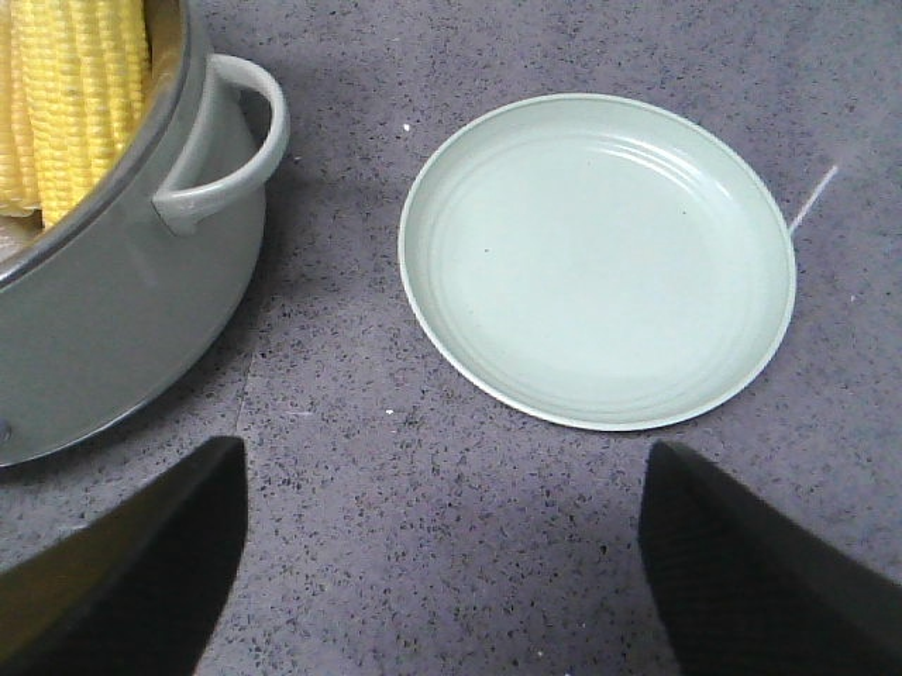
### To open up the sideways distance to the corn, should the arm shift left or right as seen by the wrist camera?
right

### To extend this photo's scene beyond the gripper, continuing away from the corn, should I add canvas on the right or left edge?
right

